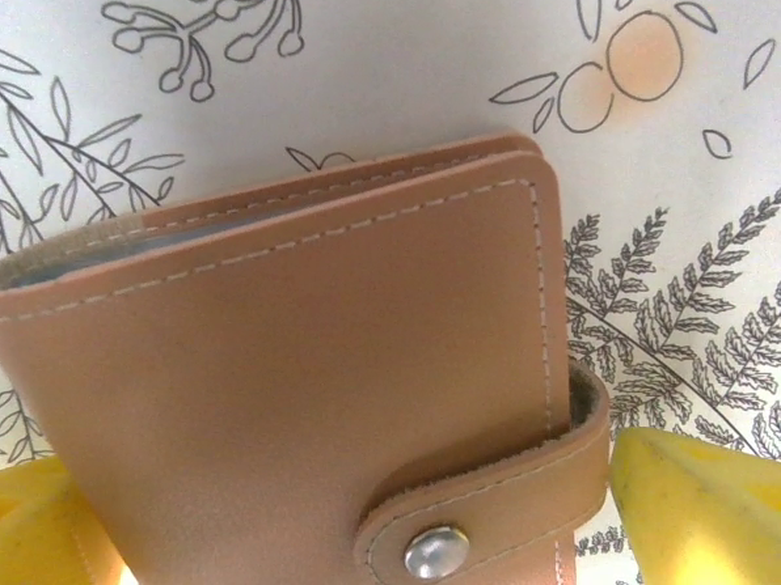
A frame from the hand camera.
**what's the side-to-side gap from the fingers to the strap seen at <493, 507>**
That's 17 millimetres to the right.

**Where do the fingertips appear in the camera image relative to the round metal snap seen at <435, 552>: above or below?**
In the camera image, the fingertips are above the round metal snap seen at <435, 552>.

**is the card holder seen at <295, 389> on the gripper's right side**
Nope.

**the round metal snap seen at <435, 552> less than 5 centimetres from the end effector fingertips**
Yep.

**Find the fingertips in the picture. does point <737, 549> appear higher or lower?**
Point <737, 549> is lower in the picture.

